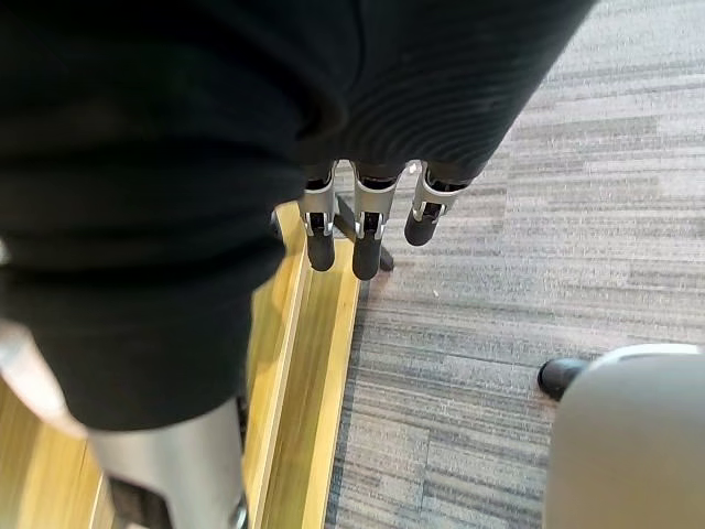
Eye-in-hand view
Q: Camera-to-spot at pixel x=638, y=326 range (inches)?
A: 18.1 inches
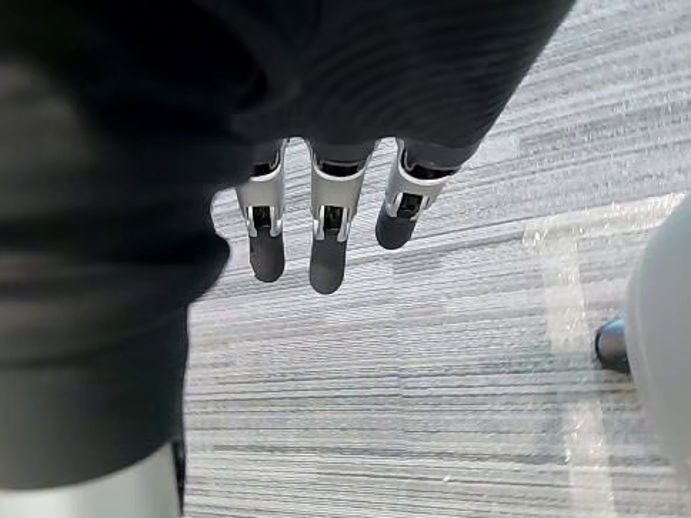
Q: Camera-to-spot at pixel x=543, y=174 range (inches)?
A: 22.3 inches
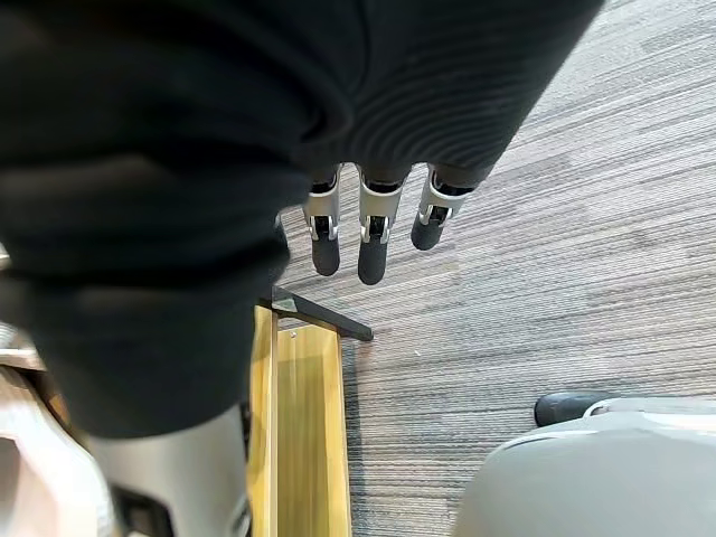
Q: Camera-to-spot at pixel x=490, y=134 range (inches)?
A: 2.9 inches
